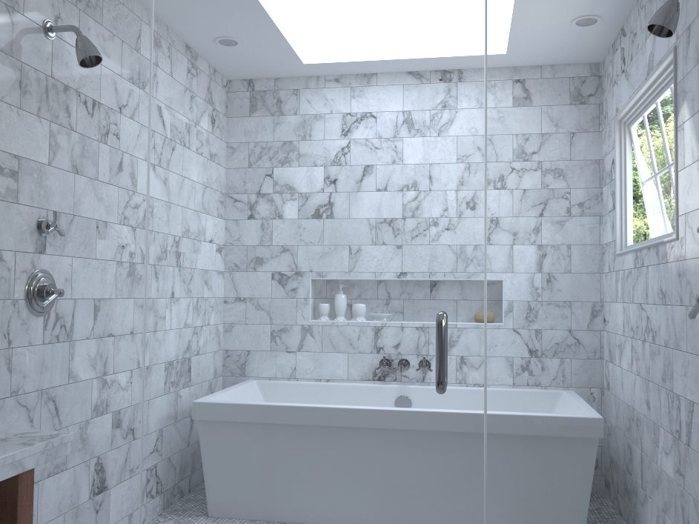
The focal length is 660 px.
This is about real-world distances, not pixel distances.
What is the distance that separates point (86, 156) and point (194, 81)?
60.2 inches

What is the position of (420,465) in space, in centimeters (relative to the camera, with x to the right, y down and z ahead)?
(48, 137, 442)

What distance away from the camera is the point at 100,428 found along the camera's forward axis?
173 inches

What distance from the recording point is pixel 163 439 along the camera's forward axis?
4.77 metres

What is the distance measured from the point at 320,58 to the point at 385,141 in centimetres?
107

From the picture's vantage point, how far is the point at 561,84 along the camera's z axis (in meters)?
6.36

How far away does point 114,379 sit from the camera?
459cm

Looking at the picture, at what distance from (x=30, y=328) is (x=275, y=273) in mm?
2115

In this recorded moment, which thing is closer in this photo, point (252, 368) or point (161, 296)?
point (161, 296)

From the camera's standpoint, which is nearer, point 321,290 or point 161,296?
point 161,296

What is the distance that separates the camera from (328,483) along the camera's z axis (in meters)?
4.41

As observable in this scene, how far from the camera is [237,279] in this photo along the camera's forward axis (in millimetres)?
5917

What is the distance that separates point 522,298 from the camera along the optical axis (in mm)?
5643

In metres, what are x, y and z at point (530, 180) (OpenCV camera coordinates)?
(1.67, -0.75, 6.06)

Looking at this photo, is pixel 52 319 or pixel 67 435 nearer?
pixel 67 435

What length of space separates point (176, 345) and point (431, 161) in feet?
9.38

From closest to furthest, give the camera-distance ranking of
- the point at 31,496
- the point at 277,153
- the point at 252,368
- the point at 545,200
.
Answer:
1. the point at 31,496
2. the point at 252,368
3. the point at 545,200
4. the point at 277,153

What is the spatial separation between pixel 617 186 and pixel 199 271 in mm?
3683

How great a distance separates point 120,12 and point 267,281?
2691 millimetres

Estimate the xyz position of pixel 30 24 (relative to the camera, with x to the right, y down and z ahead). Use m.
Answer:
(-2.55, -1.91, 5.30)

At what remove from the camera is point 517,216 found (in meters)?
5.94

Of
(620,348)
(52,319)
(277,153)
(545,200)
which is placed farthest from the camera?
(277,153)

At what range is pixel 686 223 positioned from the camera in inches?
184
